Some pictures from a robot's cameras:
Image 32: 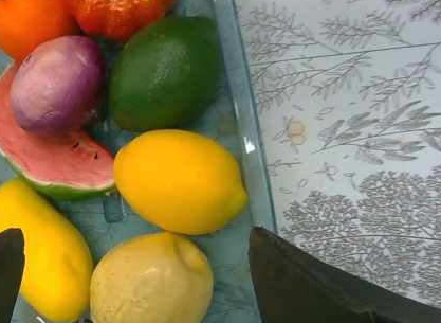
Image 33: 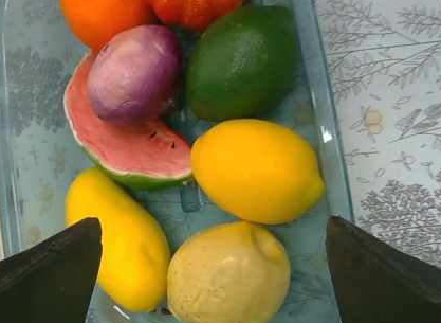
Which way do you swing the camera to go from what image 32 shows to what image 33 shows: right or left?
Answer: left
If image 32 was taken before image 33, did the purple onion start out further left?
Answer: yes
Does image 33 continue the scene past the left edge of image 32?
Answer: yes
